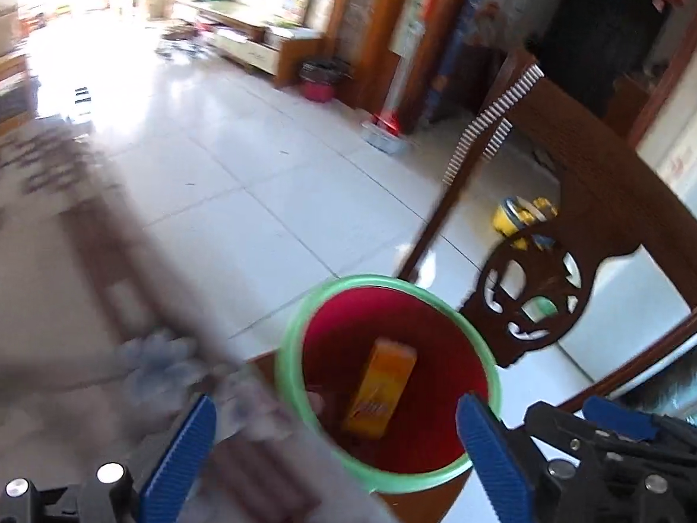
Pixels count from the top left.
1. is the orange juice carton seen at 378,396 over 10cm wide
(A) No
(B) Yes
(A)
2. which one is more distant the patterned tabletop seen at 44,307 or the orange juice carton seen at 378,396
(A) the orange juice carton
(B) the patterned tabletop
(A)
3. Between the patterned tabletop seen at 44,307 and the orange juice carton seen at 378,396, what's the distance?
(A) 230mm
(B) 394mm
(B)
